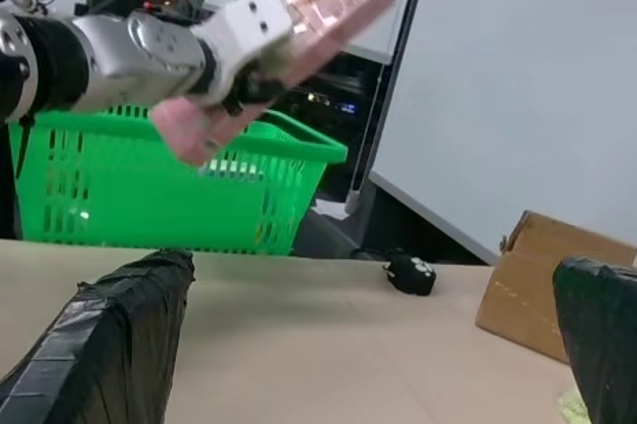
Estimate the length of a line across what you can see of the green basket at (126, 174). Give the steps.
True size ≈ 32.7 cm
Endpoints: (23, 169), (316, 185)
Size in the image = sqrt((316 - 23)^2 + (185 - 169)^2) = 293 px
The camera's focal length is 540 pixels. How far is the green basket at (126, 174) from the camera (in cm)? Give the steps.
Depth = focal length * true size / size in the image = 540 * 32.7 / 293 = 60.3 cm
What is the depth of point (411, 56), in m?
1.163
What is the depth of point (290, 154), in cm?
63.0
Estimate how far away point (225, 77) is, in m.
0.404
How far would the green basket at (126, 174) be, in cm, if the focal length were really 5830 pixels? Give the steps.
Depth = focal length * true size / size in the image = 5830 * 32.7 / 293 = 650.7 cm
